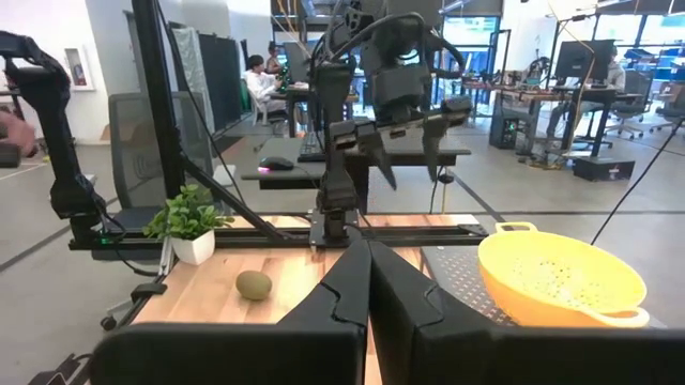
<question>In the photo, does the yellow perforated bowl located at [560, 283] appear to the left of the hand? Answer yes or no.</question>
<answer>no</answer>
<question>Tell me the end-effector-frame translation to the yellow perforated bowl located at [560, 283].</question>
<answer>9.9 inches right, 7.4 inches down, 10.1 inches forward</answer>
